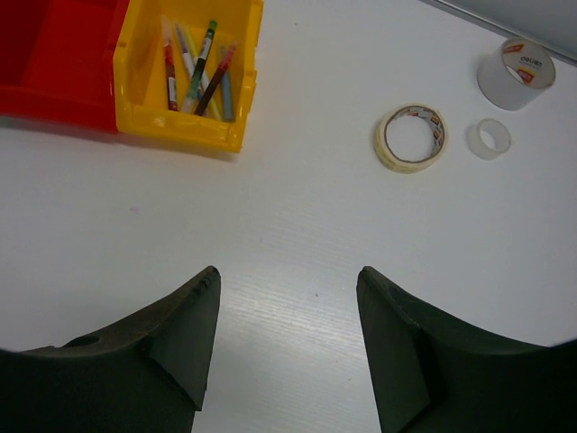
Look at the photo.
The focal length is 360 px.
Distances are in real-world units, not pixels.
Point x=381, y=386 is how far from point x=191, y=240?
Around 0.272 m.

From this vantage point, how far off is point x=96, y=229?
Roughly 0.334 m.

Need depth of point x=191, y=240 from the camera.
Point x=191, y=240 sits about 0.349 m away.

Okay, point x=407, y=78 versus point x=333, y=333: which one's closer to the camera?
Point x=333, y=333 is closer to the camera.

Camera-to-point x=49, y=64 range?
It's roughly 0.370 m from the lens.

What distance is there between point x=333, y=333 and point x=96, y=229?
Looks like 0.249 m.

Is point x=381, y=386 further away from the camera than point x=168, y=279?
no

